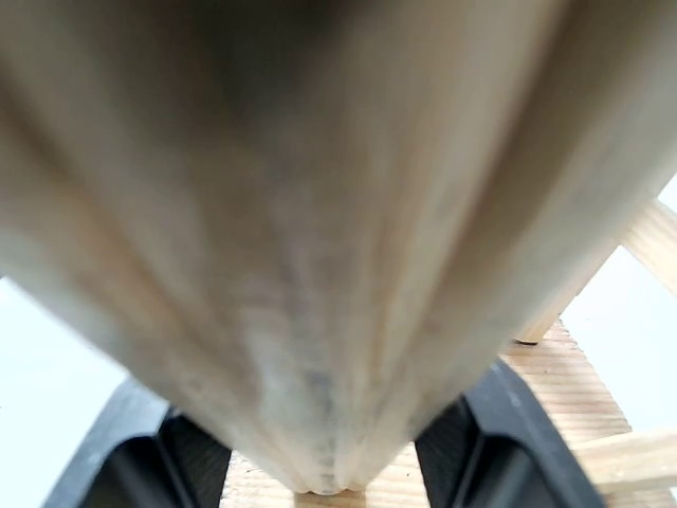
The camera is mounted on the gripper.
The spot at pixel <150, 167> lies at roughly 0.038 m from the camera.
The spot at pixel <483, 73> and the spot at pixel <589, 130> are 0.014 m apart.
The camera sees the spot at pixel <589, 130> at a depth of 0.037 m.
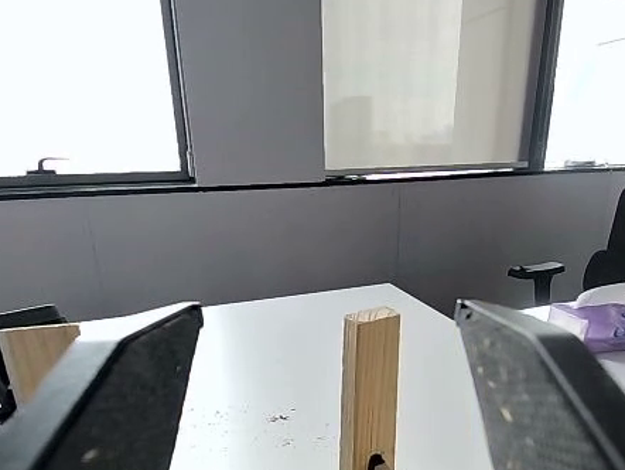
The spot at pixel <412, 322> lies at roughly 0.809 m from the camera.
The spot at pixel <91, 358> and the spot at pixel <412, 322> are 0.787 m apart.
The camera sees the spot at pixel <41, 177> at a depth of 1.452 m.
